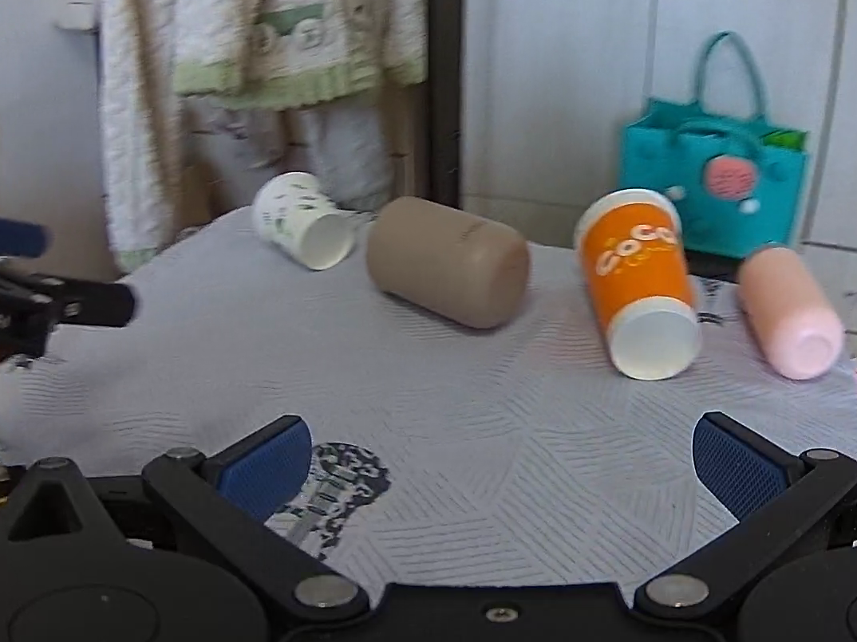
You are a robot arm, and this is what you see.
Query: What's the grasp width for the beige cup at (294, 214) (cm)? Number only.
Result: 5.8
Query: Out of the beige cup at (294, 214) and the orange paper cup at (632, 257), which is closer in?
Result: orange paper cup
Query: Can you tell how far the pink tumbler at (800, 336) is from the camera (cm)? Number only.
Result: 35.9
